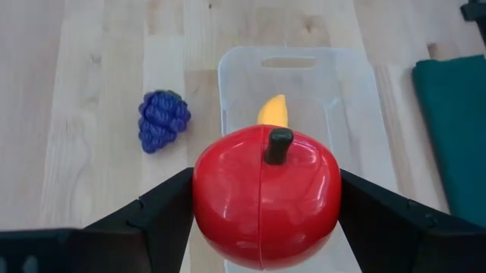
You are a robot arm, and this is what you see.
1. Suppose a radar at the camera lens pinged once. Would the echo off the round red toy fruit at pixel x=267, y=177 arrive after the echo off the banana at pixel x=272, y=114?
no
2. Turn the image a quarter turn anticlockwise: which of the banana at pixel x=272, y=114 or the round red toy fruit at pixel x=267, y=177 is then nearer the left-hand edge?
the banana
